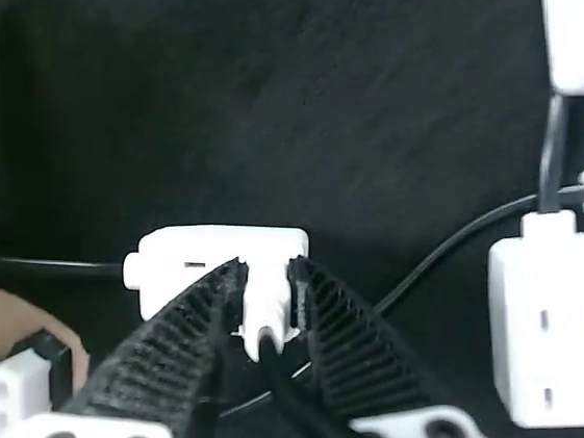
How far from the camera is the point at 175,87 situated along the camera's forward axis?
14.0cm

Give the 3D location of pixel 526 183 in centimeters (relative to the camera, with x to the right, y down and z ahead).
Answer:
(6.3, -1.0, 12.8)

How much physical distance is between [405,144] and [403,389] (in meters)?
0.069

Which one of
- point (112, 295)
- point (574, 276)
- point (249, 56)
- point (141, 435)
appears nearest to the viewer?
point (141, 435)

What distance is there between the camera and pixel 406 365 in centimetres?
9.4

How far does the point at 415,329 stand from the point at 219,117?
86mm

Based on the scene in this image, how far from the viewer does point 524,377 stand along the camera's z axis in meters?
0.120

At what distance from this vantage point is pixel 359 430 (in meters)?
0.077

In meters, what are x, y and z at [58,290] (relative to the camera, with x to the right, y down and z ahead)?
(-0.078, 0.024, 0.160)

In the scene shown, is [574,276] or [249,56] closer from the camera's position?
[574,276]

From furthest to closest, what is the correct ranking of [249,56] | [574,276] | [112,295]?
[112,295] > [249,56] > [574,276]

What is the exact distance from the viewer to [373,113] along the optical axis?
0.132 metres

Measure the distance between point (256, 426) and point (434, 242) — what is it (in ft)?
0.275

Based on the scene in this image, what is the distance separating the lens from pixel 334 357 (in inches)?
3.79

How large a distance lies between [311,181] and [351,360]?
0.191ft

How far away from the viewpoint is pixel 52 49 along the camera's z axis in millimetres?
144

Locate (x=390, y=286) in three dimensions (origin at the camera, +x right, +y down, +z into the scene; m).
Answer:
(0.029, 0.020, 0.140)

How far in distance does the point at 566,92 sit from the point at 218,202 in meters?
0.099

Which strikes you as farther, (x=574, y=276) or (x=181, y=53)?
(x=181, y=53)

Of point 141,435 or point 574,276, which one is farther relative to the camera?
point 574,276

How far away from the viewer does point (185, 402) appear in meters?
0.085

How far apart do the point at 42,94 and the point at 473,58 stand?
0.418 feet

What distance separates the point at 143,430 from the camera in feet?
0.252
